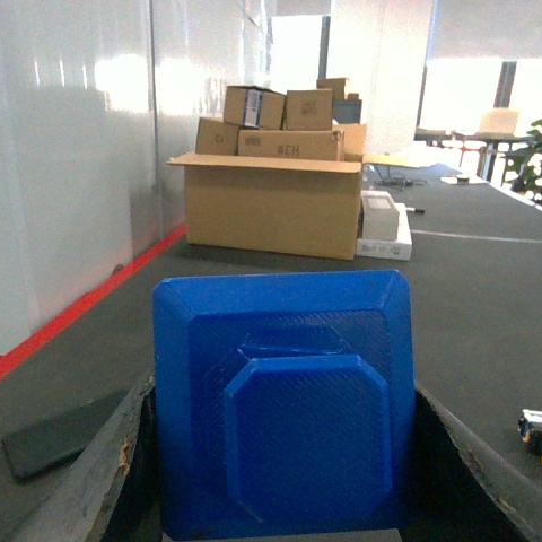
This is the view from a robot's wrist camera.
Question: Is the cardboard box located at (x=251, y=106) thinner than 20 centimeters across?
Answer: Yep

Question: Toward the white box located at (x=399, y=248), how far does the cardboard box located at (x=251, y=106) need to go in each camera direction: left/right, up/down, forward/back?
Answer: 39.2 centimeters right; 37.5 centimeters down; 0.9 centimeters forward

